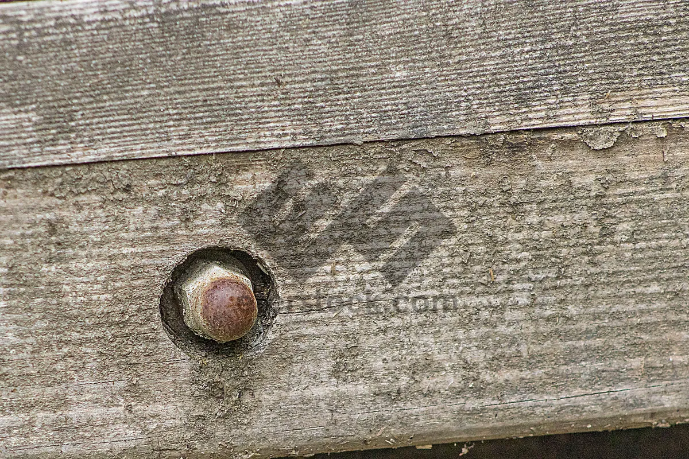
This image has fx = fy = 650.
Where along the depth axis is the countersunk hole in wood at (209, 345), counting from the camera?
Roughly 161 millimetres.
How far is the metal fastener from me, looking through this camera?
I'd say 142 millimetres.
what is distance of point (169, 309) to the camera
It's 159 millimetres away.
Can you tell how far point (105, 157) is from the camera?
Looks like 149 millimetres.
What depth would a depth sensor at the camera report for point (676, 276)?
That's 161 millimetres.
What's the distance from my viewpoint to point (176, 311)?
Roughly 159 millimetres.
